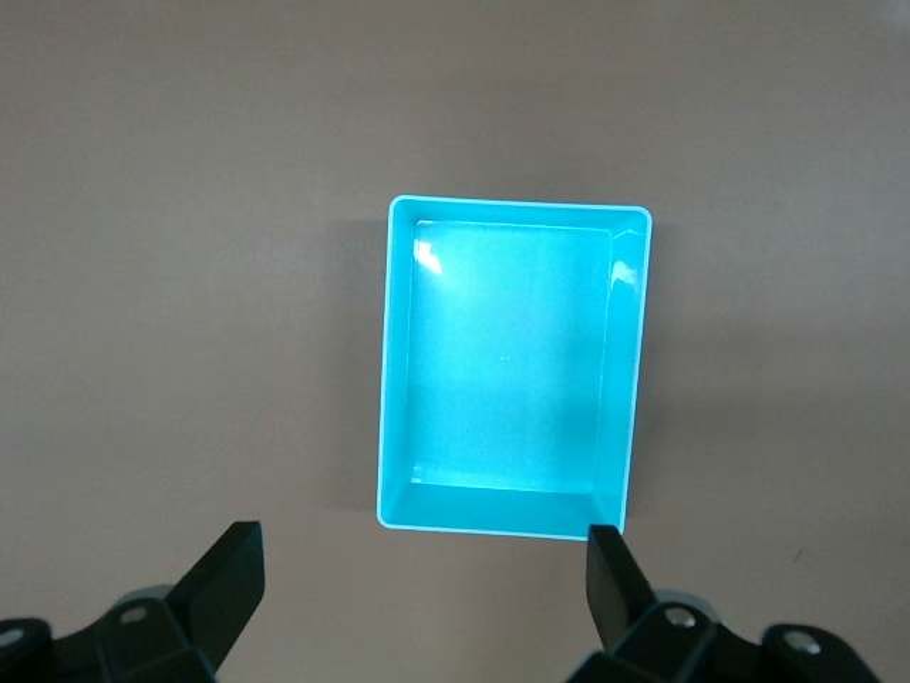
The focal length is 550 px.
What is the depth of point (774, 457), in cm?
62.4
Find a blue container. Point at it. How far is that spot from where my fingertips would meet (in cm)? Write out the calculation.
Where the fingertips would meet: pixel (424, 556), depth ≈ 16.4 cm
Blue container: pixel (516, 298), depth ≈ 61.4 cm
Forward = object depth - fingertip depth = 61.4 - 16.4 = 45.0 cm
Right of the fingertips ≈ 7.4 cm
Down from the fingertips ≈ -11.7 cm
Total distance = √(forward² + right² + down²) = √(45.0² + 7.4² + (-11.7)²) = 47.1 cm
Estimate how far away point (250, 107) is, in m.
0.602
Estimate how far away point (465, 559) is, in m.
0.650
